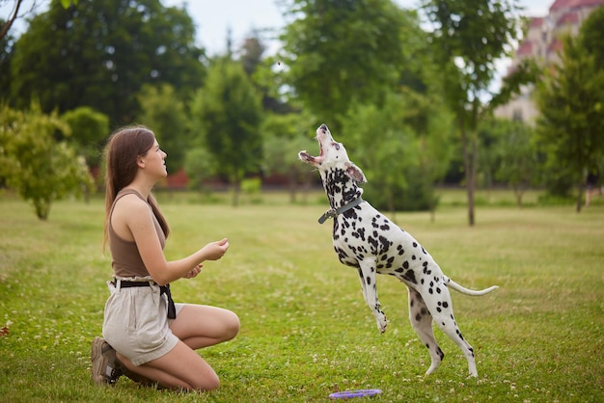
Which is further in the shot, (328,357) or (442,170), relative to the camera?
(442,170)

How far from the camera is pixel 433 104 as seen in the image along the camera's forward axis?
36.3m

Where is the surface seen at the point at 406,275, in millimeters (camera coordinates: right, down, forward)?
(929, 655, 5484)

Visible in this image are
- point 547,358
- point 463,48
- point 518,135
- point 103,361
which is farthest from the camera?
point 518,135

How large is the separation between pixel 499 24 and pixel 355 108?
7.11 m

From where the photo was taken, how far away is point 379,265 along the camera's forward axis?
548 centimetres

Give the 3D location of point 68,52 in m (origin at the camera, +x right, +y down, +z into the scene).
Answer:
(-20.70, -13.24, 54.91)

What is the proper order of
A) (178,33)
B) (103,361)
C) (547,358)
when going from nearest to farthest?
1. (103,361)
2. (547,358)
3. (178,33)

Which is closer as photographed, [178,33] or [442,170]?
[442,170]

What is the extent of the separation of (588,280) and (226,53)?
151 feet

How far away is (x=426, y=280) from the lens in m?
5.40

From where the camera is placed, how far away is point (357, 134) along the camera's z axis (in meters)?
25.6

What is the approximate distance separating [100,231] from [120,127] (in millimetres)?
16423

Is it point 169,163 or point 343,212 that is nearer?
point 343,212

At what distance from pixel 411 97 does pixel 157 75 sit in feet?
92.7

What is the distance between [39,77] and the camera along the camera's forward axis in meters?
53.9

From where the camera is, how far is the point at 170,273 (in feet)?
15.7

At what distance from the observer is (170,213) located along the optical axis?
32.3m

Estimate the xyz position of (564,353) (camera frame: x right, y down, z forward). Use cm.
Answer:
(273, 158, 641)

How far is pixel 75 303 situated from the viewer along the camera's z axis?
374 inches

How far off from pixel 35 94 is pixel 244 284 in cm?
4800

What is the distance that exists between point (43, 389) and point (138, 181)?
184 centimetres

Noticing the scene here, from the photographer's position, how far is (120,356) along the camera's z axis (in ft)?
16.4
